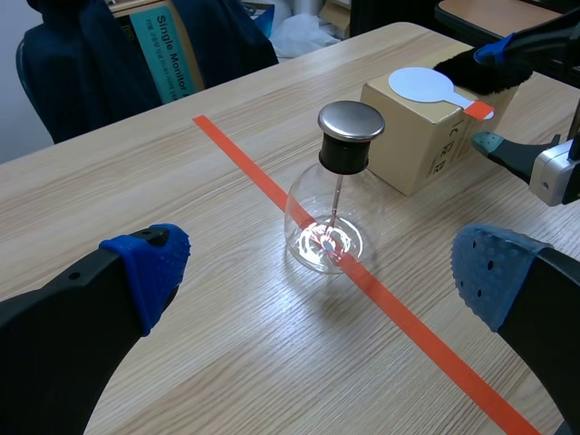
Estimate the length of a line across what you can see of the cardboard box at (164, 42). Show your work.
Actual span ~ 7.9 cm
Edge pixels: (142, 55), (186, 31)
Span in pixels = sqrt((186 - 142)**2 + (55 - 31)**2) = 50 px
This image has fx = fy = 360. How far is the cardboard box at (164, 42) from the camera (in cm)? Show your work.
Distance from the camera = focal length * actual span / span in pixels = 360 * 7.9 / 50 = 56.9 cm
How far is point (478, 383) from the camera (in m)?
0.29
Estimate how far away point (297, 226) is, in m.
0.33
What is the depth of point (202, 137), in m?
0.49
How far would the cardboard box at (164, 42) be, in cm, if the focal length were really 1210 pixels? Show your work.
Distance from the camera = focal length * actual span / span in pixels = 1210 * 7.9 / 50 = 191.2 cm
